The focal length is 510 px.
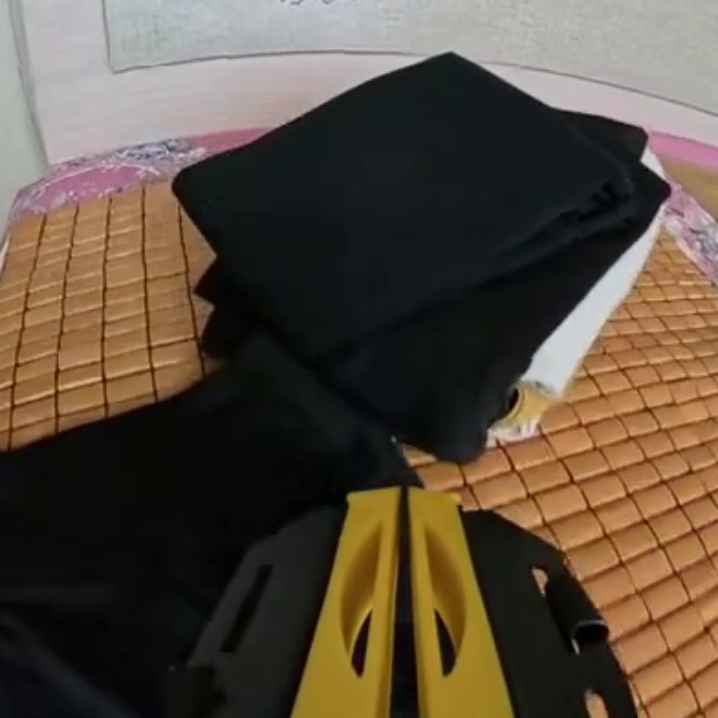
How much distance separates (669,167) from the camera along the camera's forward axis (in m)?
0.851

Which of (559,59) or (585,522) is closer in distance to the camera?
(585,522)

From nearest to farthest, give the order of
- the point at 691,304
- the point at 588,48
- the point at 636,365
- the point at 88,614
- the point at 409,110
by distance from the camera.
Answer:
the point at 88,614
the point at 409,110
the point at 636,365
the point at 691,304
the point at 588,48

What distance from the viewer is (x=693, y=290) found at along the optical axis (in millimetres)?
546

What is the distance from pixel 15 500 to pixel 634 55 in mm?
1043

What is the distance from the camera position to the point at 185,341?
0.407m

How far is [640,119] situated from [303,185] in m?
0.858

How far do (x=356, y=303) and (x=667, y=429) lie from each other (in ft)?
0.945

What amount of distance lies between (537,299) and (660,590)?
8.11 inches

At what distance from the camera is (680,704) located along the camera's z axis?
0.221 m

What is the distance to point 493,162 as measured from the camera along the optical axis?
313mm

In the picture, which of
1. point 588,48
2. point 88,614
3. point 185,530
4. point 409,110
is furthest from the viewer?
point 588,48

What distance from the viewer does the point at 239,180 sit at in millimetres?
320

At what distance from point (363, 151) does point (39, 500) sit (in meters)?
0.299

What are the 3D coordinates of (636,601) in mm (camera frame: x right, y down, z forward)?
(178, 147, 271)

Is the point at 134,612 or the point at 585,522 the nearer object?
the point at 134,612

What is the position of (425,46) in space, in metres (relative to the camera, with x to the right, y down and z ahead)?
(0.085, -0.458, 0.694)

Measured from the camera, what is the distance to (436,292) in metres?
0.280

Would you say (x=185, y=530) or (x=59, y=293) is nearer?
(x=185, y=530)

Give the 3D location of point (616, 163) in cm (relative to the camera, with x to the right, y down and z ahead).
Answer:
(16.8, -14.1, 32.0)

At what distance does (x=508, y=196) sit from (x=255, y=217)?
5.84 inches

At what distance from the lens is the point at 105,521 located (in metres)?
0.284

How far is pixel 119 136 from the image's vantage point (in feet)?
2.213
